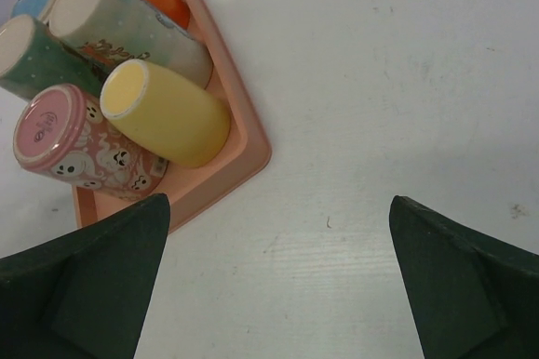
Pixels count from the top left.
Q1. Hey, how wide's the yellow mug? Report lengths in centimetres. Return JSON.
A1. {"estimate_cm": 7}

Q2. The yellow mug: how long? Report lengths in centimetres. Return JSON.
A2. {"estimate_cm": 12}

